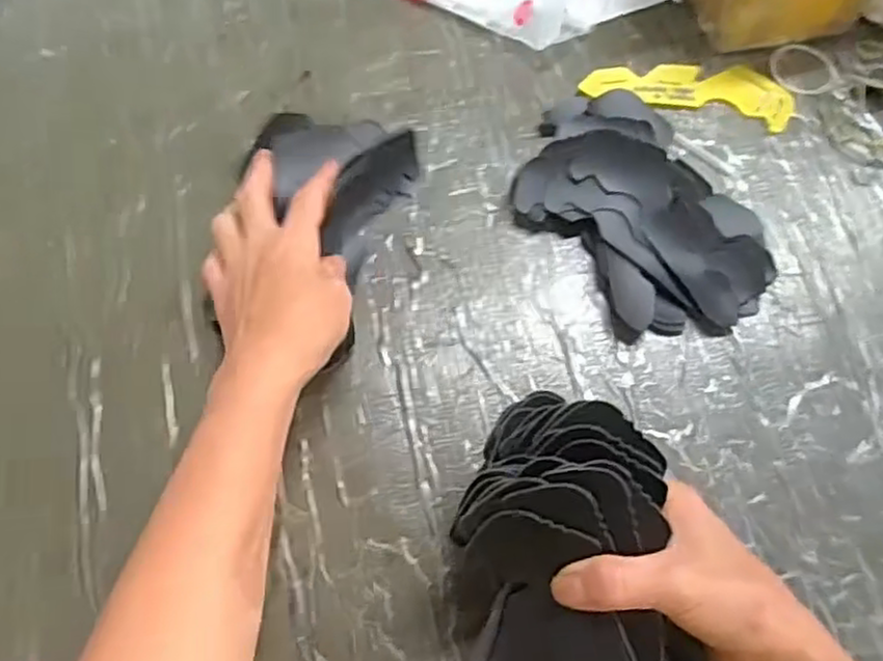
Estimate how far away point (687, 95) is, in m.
0.528
